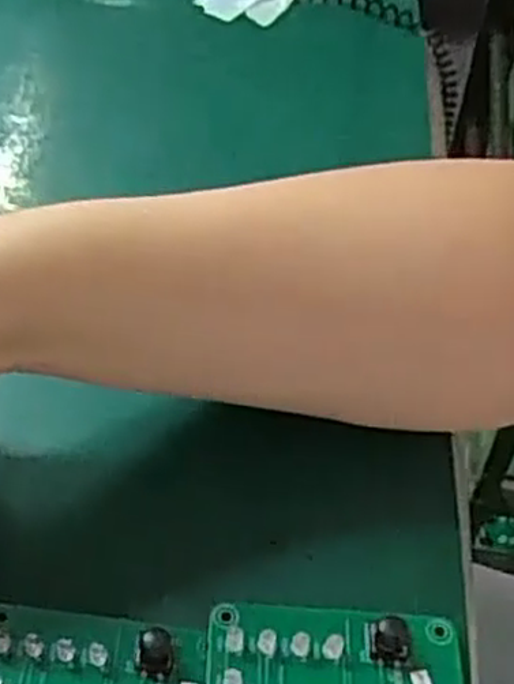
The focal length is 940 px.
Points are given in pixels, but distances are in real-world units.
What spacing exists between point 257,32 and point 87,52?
0.090m

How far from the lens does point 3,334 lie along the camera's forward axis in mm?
267

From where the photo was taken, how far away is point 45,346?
276 millimetres

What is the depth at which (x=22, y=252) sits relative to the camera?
26.2 cm

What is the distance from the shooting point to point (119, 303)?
277 millimetres

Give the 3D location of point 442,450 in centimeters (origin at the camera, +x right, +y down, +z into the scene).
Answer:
(6.5, 3.9, 34.0)

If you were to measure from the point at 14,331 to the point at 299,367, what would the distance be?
0.301 feet

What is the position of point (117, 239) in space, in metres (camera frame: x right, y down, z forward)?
(-0.041, -0.030, 0.273)

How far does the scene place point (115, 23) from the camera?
524 mm

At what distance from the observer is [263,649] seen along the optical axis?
28.2 cm

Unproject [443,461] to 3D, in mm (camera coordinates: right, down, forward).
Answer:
(65, 43, 339)

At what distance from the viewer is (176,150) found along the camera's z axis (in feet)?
1.645

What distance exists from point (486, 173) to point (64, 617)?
20.5 cm

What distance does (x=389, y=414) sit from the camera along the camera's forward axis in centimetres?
32.9

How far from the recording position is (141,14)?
0.532 metres
